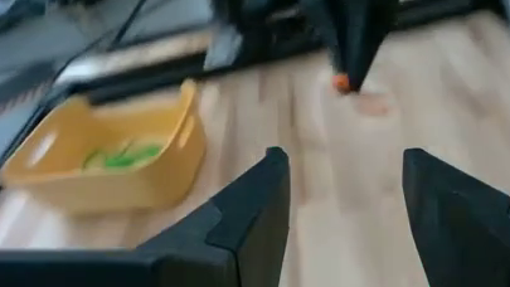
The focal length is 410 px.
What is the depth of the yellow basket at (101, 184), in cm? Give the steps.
Physical span ≈ 21.8 cm
Edges: (1, 168), (204, 139)
Span in the image = √((204 - 1)² + (168 - 139)²) = 205 px
Distance from the camera = focal length × physical span / span in the image = 410 × 21.8 / 205 = 43.6 cm
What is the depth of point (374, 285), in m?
0.331
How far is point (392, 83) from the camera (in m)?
0.534
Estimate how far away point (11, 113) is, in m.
2.522
